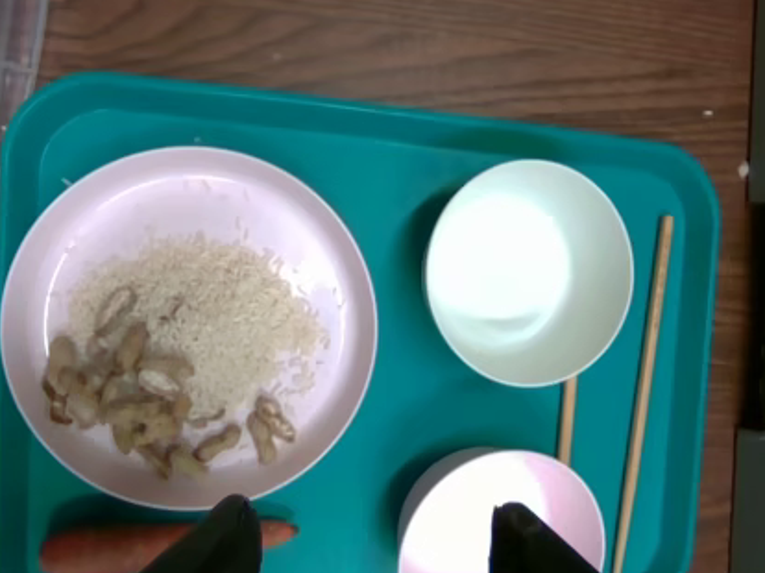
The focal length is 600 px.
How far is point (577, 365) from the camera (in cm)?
33.0
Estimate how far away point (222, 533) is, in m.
0.078
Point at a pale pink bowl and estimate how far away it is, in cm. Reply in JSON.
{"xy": [492, 475], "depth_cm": 35.9}
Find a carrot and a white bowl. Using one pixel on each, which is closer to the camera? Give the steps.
Carrot: pixel (89, 553), depth ≈ 29.6 cm
White bowl: pixel (529, 259), depth ≈ 36.2 cm
Compare the depths: 29.6 < 36.2
Closer to the camera: carrot
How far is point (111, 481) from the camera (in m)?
0.303
